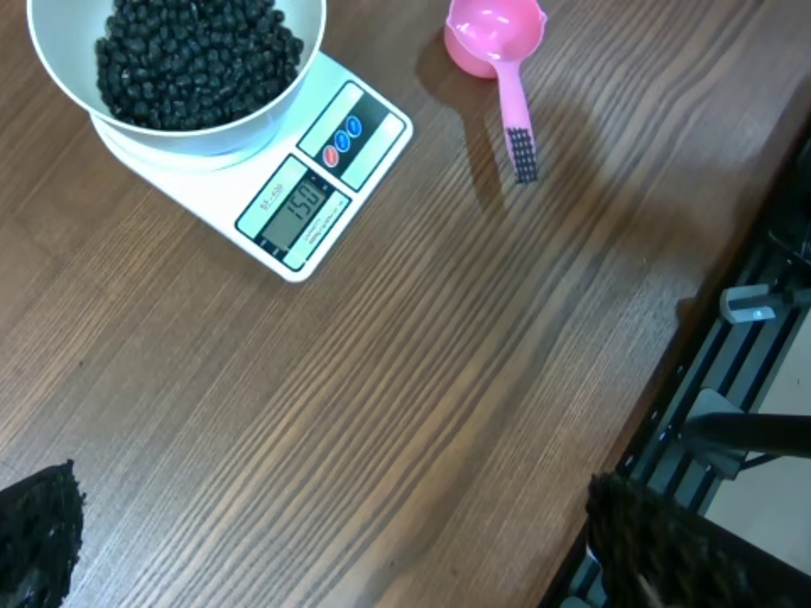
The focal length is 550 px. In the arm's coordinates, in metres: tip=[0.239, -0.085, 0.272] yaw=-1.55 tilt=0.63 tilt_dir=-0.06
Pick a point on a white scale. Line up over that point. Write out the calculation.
White scale: at (281, 201)
Going straight down, the gripper lands at: (320, 424)
Gap right in the picture ≈ -0.030 m
Gap up in the picture ≈ 0.152 m
Picture right, in the arm's axes = (cos(yaw), sin(yaw)) = (cos(-1.55), sin(-1.55)) = (0.021, -1.000)
Picture up, in the arm's axes = (-sin(yaw), cos(yaw)) = (1.000, 0.021)
Move = gap right · picture right + gap up · picture up = -0.030 · (0.021, -1.000) + 0.152 · (1.000, 0.021) = (0.151, 0.033) m
New position = tip + move = (0.239, -0.085) + (0.151, 0.033) = (0.390, -0.052) m
Length of the move = √(0.151² + 0.033²) = 0.155 m
Lined up before moving (within 0.02 m)? 0.155 ≥ 0.02, so no
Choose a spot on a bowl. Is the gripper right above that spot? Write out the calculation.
Bowl: at (59, 43)
Going straight down, the gripper lands at: (320, 424)
Gap right in the picture ≈ -0.157 m
Gap up in the picture ≈ 0.221 m
Picture right, in the arm's axes = (cos(yaw), sin(yaw)) = (cos(-1.55), sin(-1.55)) = (0.021, -1.000)
Picture up, in the arm's axes = (-sin(yaw), cos(yaw)) = (1.000, 0.021)
Move = gap right · picture right + gap up · picture up = -0.157 · (0.021, -1.000) + 0.221 · (1.000, 0.021) = (0.218, 0.162) m
New position = tip + move = (0.239, -0.085) + (0.218, 0.162) = (0.457, 0.077) m
Length of the move = √(0.218² + 0.162²) = 0.272 m
Lined up (within 0.02 m)? 0.272 ≥ 0.02, so no
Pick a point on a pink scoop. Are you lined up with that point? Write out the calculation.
Pink scoop: at (499, 26)
Going straight down, the gripper lands at: (320, 424)
Gap right in the picture ≈ 0.129 m
Gap up in the picture ≈ 0.296 m
Picture right, in the arm's axes = (cos(yaw), sin(yaw)) = (cos(-1.55), sin(-1.55)) = (0.021, -1.000)
Picture up, in the arm's axes = (-sin(yaw), cos(yaw)) = (1.000, 0.021)
Move = gap right · picture right + gap up · picture up = 0.129 · (0.021, -1.000) + 0.296 · (1.000, 0.021) = (0.299, -0.123) m
New position = tip + move = (0.239, -0.085) + (0.299, -0.123) = (0.538, -0.208) m
Length of the move = √(0.299² + (-0.123)²) = 0.323 m
Lined up (within 0.02 m)? 0.323 ≥ 0.02, so no
